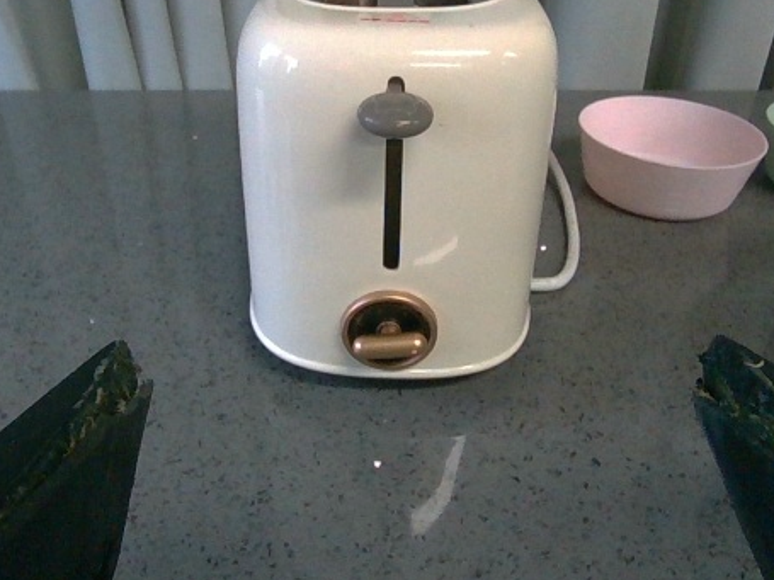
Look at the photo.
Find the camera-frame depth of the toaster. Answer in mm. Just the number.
215
